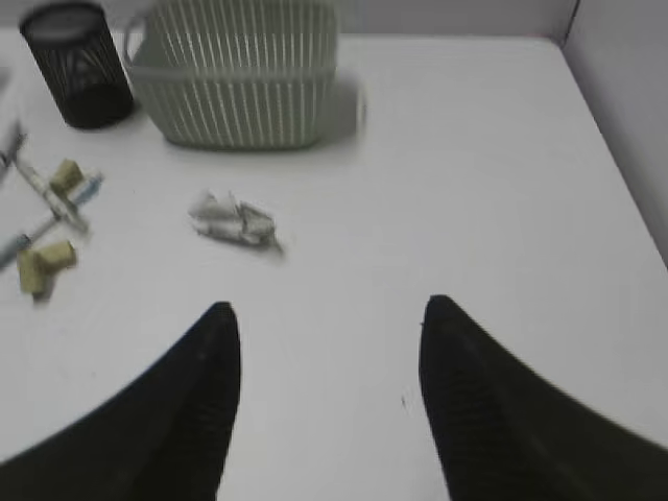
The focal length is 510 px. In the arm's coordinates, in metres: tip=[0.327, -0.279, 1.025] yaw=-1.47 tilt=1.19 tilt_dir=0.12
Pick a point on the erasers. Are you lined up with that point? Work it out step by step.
Erasers: at (43, 266)
Going straight down, the gripper lands: below the image
Gap right in the image ≈ -0.245 m
Gap up in the image ≈ 0.217 m
Image right, in the arm's axes = (cos(yaw), sin(yaw)) = (cos(-1.47), sin(-1.47)) = (0.101, -0.995)
Image up, in the arm's axes = (-sin(yaw), cos(yaw)) = (0.995, 0.101)
Move = gap right × image right + gap up × image up = -0.245 × (0.101, -0.995) + 0.217 × (0.995, 0.101) = (0.191, 0.266) m
Target = tip + move = (0.327, -0.279) + (0.191, 0.266) = (0.518, -0.013) m
Length of the move = √(0.191² + 0.266²) = 0.327 m
Lined up (within 0.02 m)? 0.327 ≥ 0.02, so no
